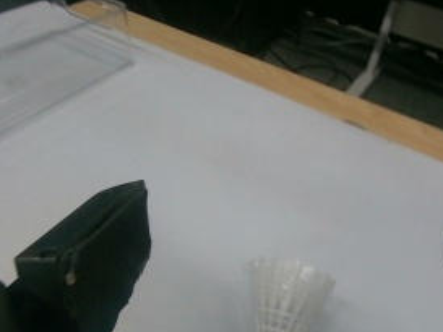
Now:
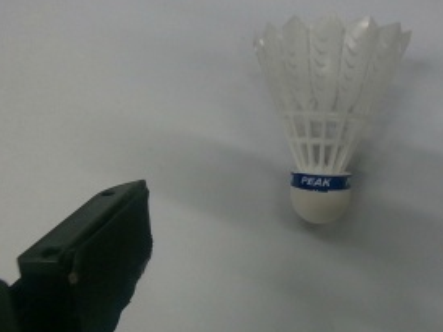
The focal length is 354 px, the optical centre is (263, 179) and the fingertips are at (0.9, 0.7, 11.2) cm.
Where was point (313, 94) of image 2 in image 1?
[279, 300]
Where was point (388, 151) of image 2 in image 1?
out of view
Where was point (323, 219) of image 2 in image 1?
out of view
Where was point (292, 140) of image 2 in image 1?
[260, 326]
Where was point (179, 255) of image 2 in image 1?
out of view
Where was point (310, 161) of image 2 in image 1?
out of view
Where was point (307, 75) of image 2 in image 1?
[278, 288]
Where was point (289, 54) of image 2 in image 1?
[270, 274]
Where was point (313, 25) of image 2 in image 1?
[286, 262]
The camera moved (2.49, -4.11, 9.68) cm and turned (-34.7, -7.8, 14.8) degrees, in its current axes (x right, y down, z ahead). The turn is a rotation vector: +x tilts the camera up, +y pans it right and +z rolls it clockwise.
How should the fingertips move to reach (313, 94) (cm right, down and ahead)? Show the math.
Same point in image 1: (279, 300)
Lens distortion: small
Corrected for the turn = (279, 300) rotated by (34.7, 7.8, -14.8) degrees = (331, 66)
Parallax in y = 66 - 94 = -28 px
Pixels from centre = 66 - 179 = -113 px
Depth = (focal length * move down - pixels from centre * move ahead) / parallax = (354 * (-4.11) - (-113) * 9.68) / (-28) = (-1454.94 - (-1093.84)) / (-28) = -361.1 / (-28) = 12.9 cm
Right of the camera = (x - centre x) * depth / focal length = (313 - 263) * 12.9 / 354 = 1.8 cm
Down from the camera = (y - centre y) * depth / focal length = (94 - 179) * 12.9 / 354 = -3.1 cm
Offset = (right, down, depth) - fingertips = (1.8, -3.1, 12.9) - (0.9, 0.7, 11.2) = (0.9, -3.8, 1.7) cm
Between the fingers? no
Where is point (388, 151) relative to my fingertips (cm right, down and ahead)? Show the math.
Same point in image 1: out of view, so can't triangulate
Depth by eye ≈ 16.8 cm
Right of the camera = (x - centre x) * depth / focal length = (388 - 263) * 16.8 / 354 = 5.9 cm
Down from the camera = (y - centre y) * depth / focal length = (151 - 179) * 16.8 / 354 = -1.3 cm
Offset = (right, down, depth) - fingertips = (5.9, -1.3, 16.8) - (0.9, 0.7, 11.2) = (5.0, -2.0, 5.6) cm
Between the fingers? no
